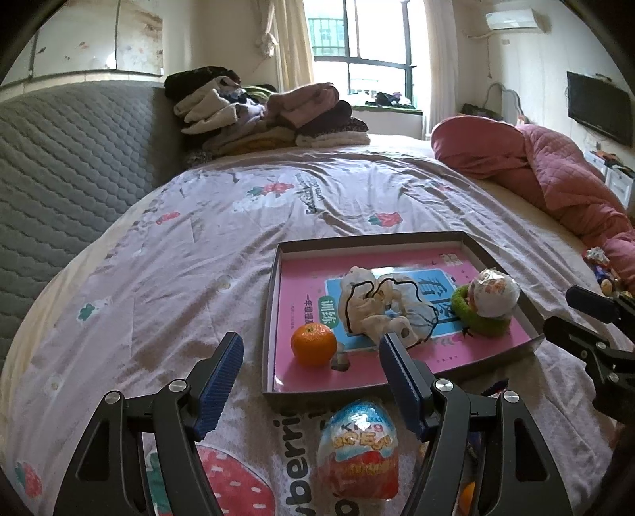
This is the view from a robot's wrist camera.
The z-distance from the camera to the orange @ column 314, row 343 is 0.20 meters.
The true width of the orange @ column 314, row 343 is 0.04 meters.
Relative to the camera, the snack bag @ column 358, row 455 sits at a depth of 0.11 meters.
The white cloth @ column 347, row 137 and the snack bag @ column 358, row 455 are 1.26 meters apart.
